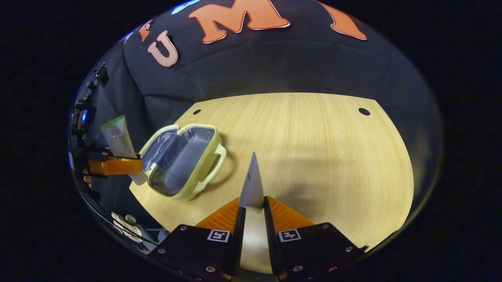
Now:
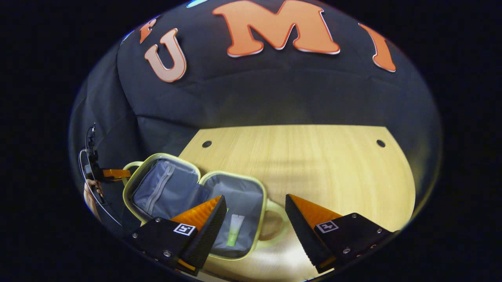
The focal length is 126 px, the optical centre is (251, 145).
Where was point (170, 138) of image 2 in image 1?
[171, 112]
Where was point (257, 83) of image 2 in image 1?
[230, 59]
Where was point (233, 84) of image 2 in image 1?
[213, 62]
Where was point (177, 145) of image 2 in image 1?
[176, 117]
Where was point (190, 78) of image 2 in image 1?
[182, 62]
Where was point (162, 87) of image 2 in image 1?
[163, 71]
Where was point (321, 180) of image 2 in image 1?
[277, 136]
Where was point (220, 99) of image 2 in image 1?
[206, 75]
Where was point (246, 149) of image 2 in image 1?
[224, 113]
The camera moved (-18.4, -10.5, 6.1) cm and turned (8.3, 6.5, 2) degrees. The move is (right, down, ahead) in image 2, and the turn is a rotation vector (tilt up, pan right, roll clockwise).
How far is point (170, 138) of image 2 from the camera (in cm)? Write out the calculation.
Same point in image 1: (171, 112)
Lens distortion: too large to triangulate
Depth ≈ 70.5 cm
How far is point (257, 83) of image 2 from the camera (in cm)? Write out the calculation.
Same point in image 1: (230, 59)
Lens distortion: too large to triangulate
Depth ≈ 41.4 cm
